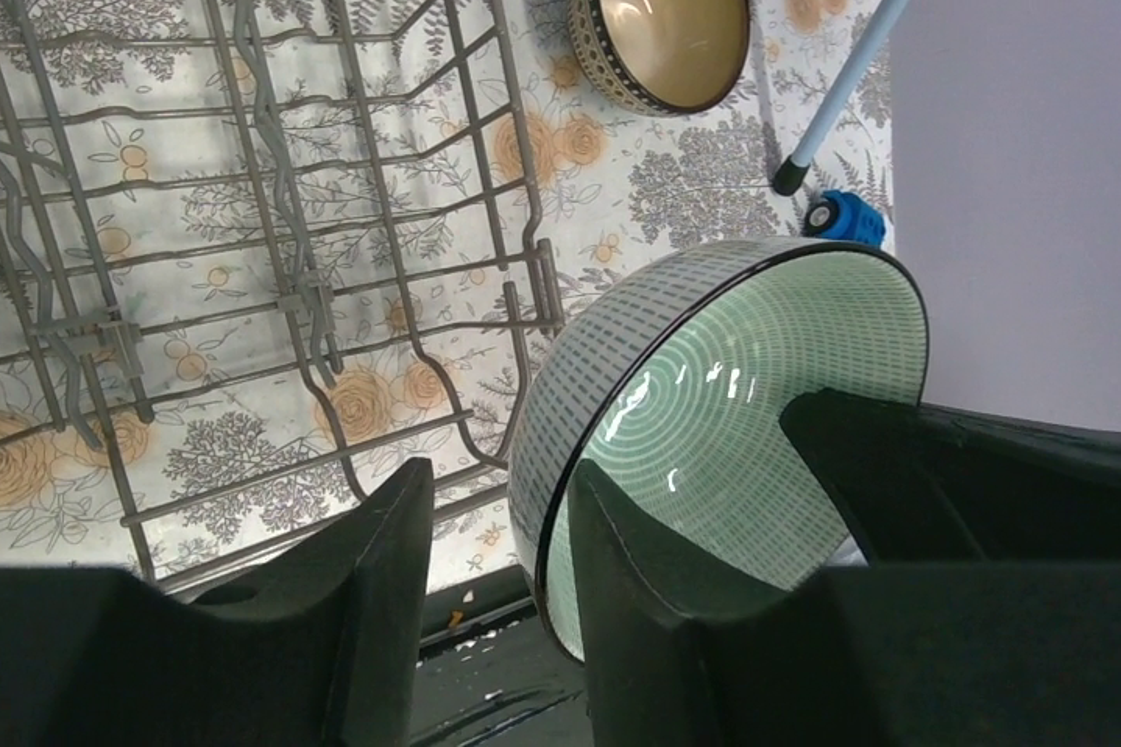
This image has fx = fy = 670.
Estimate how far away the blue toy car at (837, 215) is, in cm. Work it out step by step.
Physical size ≈ 5.5 cm
Endpoints: (807, 210), (884, 224)
Apparent size = √((884 - 807)² + (224 - 210)²) = 78 px
Depth = focal length · physical size / apparent size = 670 · 5.5 / 78 = 47.2 cm
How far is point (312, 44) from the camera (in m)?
0.313
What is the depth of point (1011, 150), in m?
0.551
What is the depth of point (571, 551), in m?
0.131
